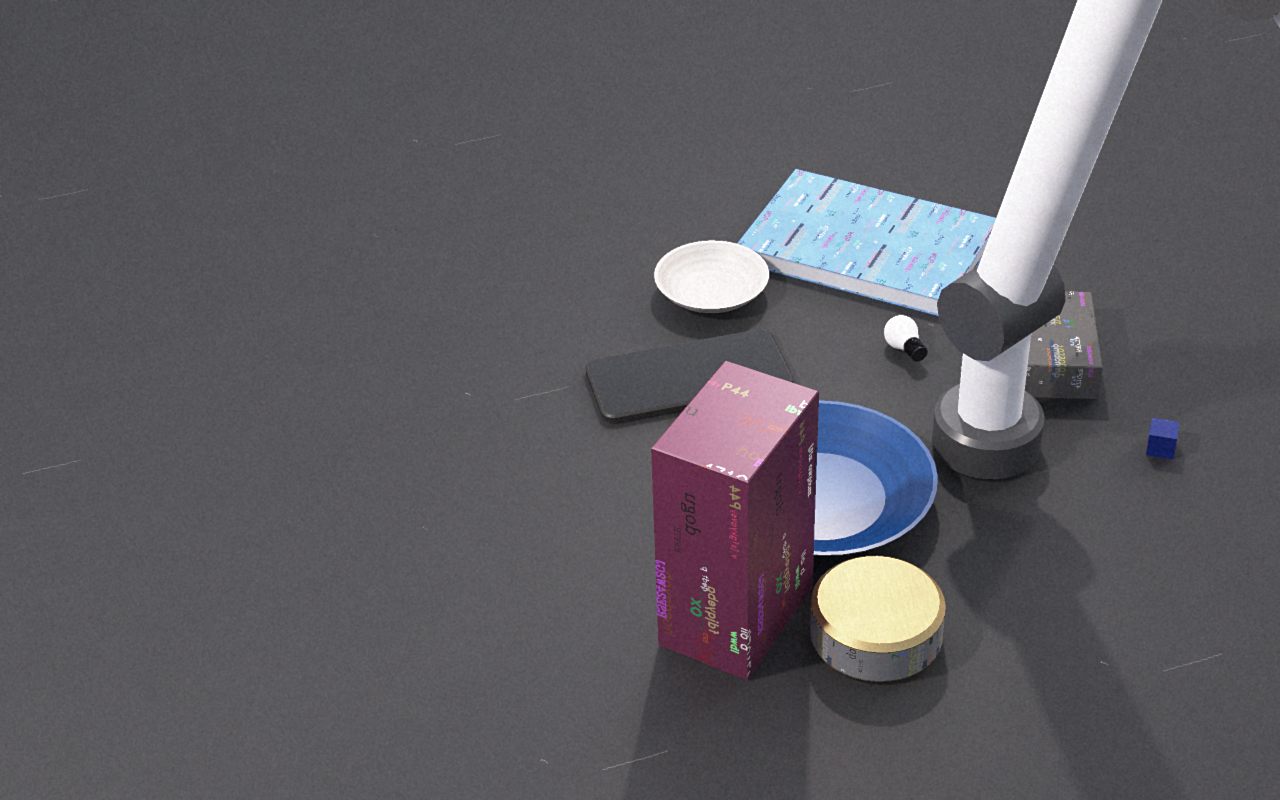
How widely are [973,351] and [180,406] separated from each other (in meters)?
0.588

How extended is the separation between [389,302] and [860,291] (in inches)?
14.66

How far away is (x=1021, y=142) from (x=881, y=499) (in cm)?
48.3

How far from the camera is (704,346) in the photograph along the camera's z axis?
59.44 inches

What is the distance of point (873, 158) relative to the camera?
5.628 ft

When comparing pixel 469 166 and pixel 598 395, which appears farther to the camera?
pixel 469 166

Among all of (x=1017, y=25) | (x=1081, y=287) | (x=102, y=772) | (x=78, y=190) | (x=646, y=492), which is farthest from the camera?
(x=1017, y=25)

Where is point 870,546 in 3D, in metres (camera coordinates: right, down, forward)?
(0.152, 0.097, 1.316)

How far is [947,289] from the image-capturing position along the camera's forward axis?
1.327m

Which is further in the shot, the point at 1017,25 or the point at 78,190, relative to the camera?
the point at 1017,25

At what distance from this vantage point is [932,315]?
1544 millimetres

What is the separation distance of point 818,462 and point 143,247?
61.2 centimetres

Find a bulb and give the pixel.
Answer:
[905,337]

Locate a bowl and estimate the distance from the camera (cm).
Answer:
(711, 276), 158.5 cm

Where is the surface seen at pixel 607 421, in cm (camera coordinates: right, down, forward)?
(-2.4, 1.6, 145.6)

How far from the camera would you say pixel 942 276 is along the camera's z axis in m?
1.555

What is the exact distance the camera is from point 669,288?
1566 millimetres

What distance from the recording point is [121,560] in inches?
53.66

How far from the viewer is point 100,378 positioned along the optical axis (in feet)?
4.975
